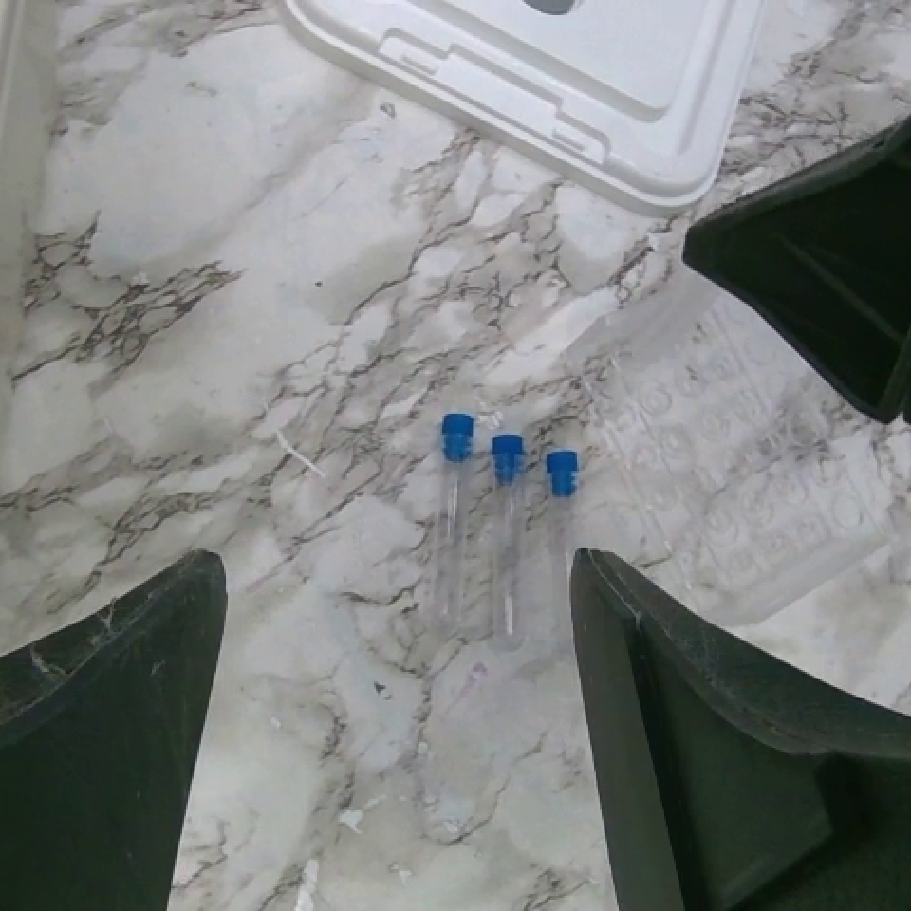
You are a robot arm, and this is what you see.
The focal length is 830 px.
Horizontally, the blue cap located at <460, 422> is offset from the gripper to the right.
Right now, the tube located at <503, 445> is 183 millimeters from the gripper tips.
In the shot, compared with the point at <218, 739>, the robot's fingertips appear higher.
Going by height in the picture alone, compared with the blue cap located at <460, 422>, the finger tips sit lower.
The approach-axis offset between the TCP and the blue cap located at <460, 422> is 140 millimeters.
